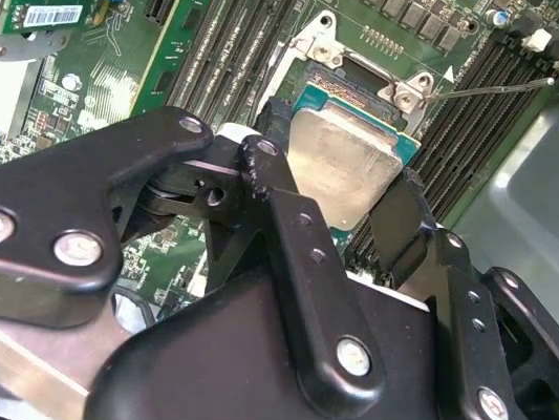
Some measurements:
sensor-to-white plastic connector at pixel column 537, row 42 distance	7.1 inches.
